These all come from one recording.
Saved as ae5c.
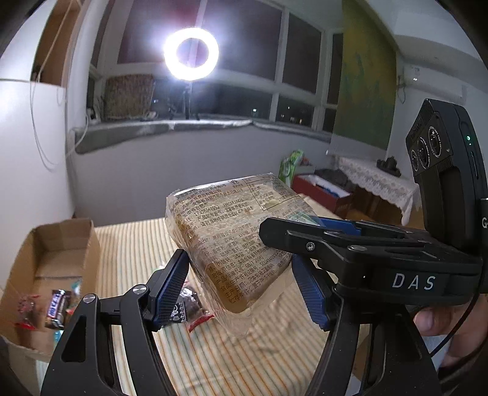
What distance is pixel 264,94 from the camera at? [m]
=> 1.586 m
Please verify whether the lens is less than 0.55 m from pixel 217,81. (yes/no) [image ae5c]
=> No
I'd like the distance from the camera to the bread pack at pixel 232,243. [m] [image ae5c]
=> 0.107 m
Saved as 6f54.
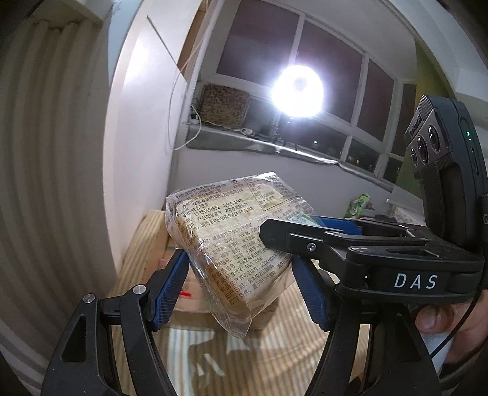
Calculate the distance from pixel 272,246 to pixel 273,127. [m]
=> 1.571 m
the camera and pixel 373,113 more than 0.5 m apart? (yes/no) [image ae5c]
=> Yes
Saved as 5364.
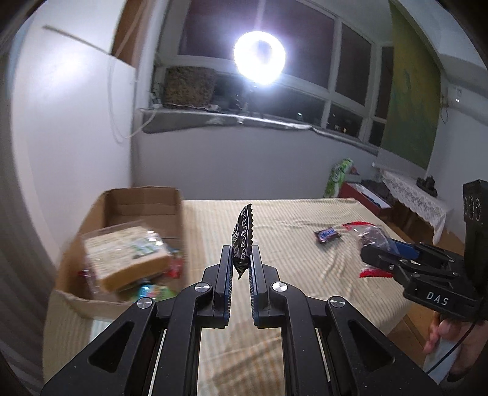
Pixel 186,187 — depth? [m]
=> 0.859 m
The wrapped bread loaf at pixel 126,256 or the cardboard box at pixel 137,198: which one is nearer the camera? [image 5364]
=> The wrapped bread loaf
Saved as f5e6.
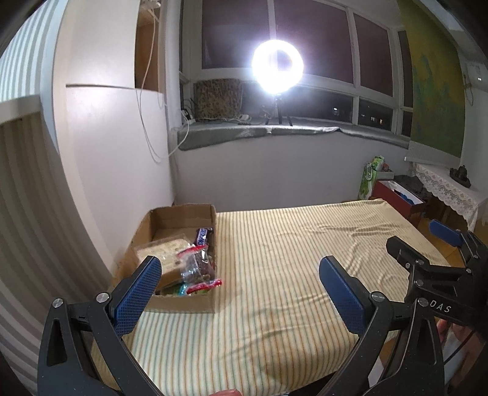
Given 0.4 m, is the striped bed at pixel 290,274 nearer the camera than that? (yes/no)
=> Yes
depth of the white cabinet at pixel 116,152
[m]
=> 0.368 m
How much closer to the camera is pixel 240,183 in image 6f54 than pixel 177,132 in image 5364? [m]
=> 0.577 m
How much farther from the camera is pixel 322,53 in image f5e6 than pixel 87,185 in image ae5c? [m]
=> 0.605 m
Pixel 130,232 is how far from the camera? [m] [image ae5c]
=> 0.342 m
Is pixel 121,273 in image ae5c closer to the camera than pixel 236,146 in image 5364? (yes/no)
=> Yes
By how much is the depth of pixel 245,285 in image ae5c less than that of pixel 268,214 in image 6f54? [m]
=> 0.036 m
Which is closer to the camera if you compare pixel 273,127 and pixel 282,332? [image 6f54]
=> Pixel 282,332
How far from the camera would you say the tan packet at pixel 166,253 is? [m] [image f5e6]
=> 0.287 m
